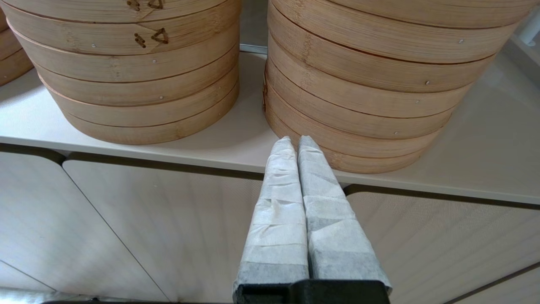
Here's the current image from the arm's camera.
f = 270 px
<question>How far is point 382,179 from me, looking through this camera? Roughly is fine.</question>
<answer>About 32 centimetres from the camera.</answer>
